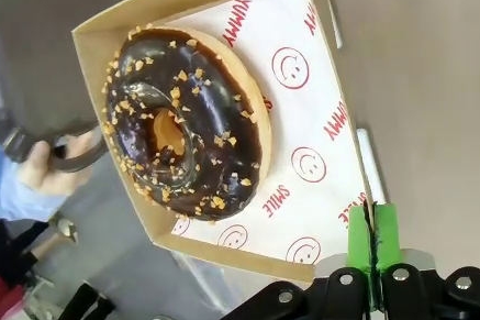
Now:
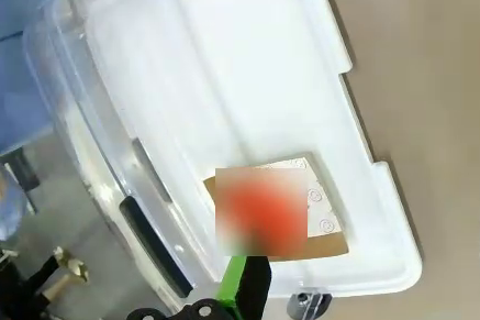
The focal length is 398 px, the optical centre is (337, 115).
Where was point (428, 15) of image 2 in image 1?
[409, 7]
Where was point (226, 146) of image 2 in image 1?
hidden
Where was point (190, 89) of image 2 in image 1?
hidden
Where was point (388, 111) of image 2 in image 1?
[369, 87]
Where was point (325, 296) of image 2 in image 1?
hidden
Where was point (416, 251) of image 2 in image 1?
hidden
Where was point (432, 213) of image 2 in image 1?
[402, 182]
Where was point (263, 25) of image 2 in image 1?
[267, 4]
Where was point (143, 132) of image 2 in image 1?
hidden
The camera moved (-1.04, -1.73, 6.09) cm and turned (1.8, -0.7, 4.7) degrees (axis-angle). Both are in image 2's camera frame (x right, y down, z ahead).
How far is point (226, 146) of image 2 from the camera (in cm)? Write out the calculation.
Match in image 1: hidden, so can't triangulate
Estimated depth: about 44.6 cm
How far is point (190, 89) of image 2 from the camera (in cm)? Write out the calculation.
Match in image 1: hidden, so can't triangulate
Estimated depth: about 42.7 cm
